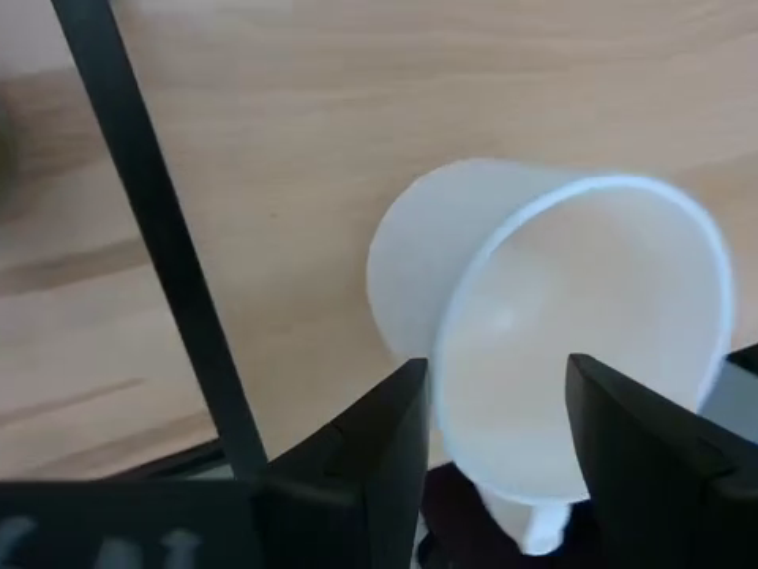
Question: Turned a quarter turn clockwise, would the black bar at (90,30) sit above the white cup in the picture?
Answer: yes

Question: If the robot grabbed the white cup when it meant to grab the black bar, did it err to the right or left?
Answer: right

